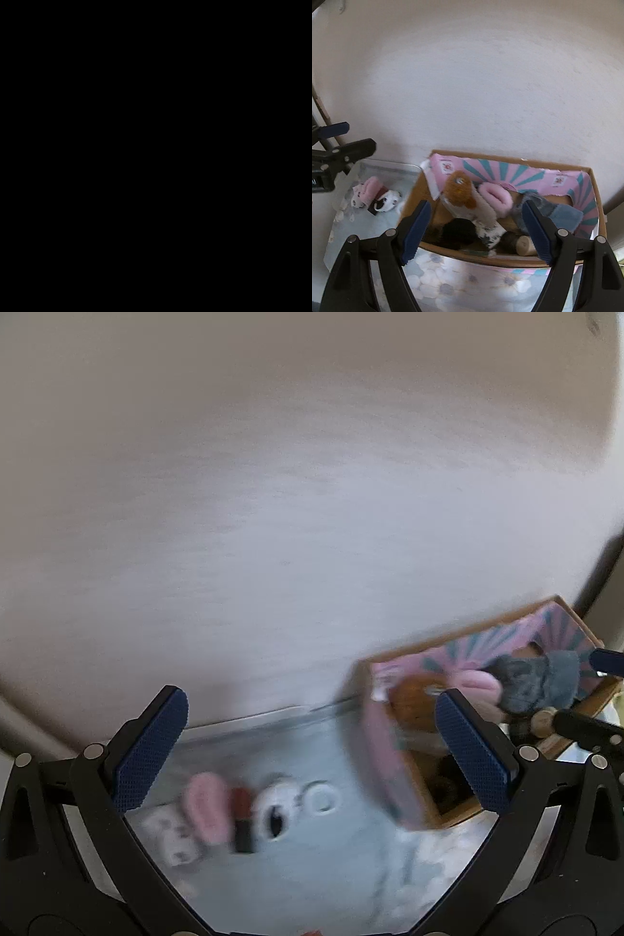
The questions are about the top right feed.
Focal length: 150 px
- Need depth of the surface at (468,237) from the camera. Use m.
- It's 0.223 m away.
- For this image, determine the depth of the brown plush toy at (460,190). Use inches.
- Looks like 9.9 in.
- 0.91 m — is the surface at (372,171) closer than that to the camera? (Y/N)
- Y
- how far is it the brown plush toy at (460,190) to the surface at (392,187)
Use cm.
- It comes to 22.3 cm.
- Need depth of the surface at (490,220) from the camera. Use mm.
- I'd say 232 mm.
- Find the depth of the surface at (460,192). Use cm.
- Looks like 25.1 cm.
